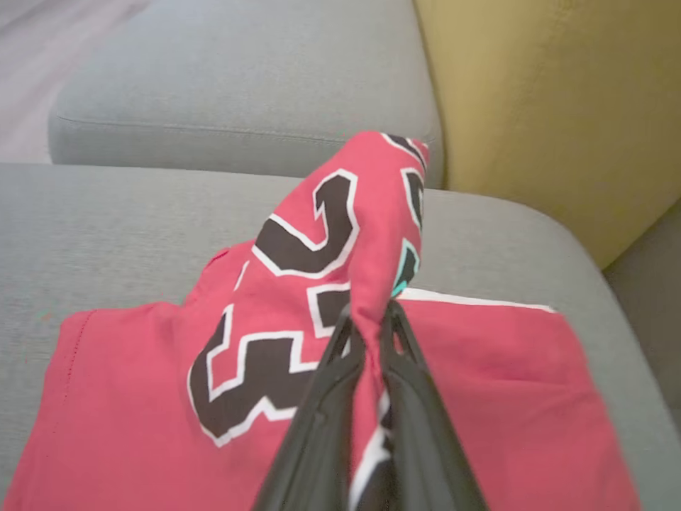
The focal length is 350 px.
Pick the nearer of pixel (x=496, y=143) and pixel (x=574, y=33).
Pixel (x=574, y=33)

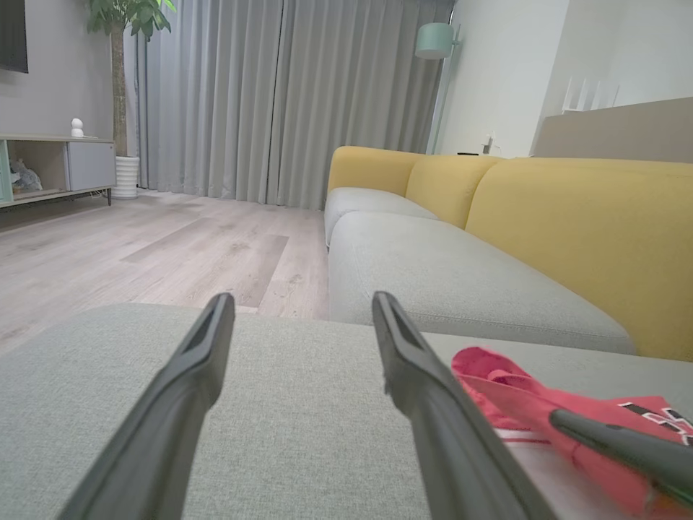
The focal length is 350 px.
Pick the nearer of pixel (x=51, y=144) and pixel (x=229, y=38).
Pixel (x=51, y=144)

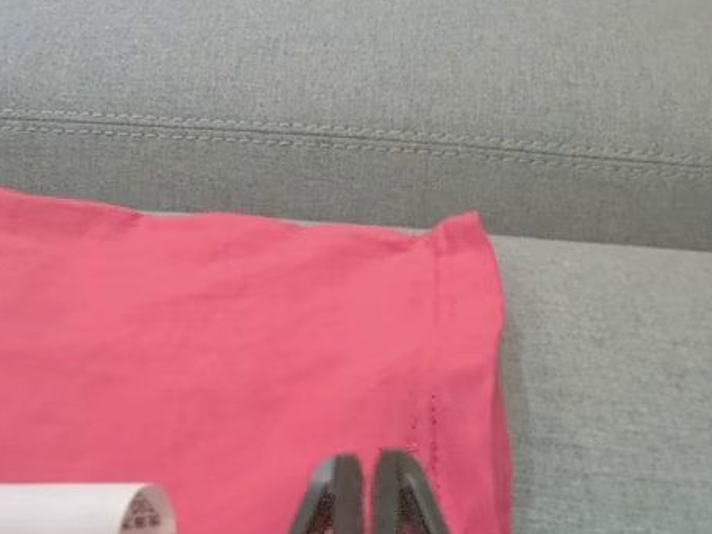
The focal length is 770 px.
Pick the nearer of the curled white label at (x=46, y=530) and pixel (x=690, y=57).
The curled white label at (x=46, y=530)

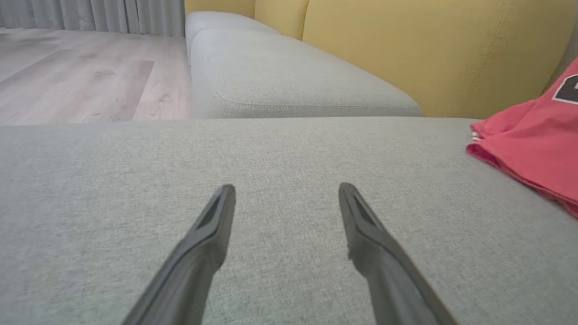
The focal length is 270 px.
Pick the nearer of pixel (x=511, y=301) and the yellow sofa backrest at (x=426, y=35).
Pixel (x=511, y=301)

